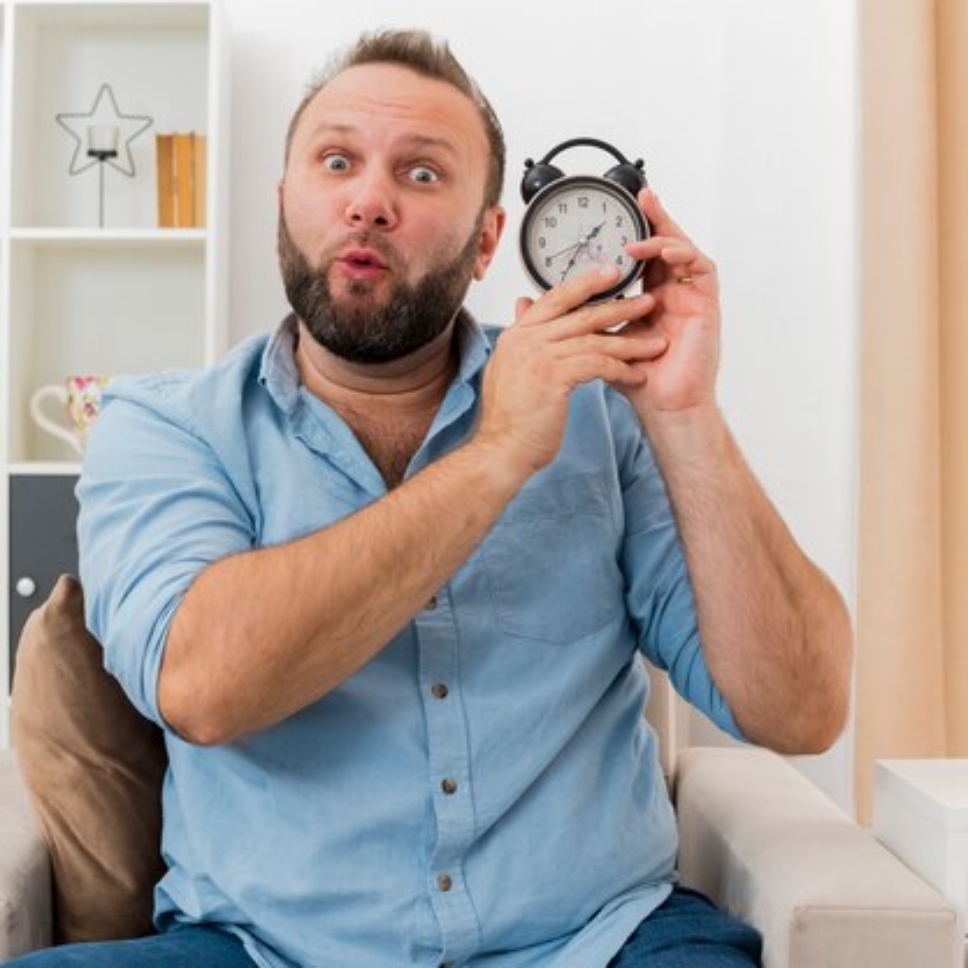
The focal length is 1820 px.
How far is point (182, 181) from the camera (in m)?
3.303
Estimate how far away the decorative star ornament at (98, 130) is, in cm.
344.3
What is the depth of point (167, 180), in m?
3.314
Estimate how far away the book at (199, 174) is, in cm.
330.9
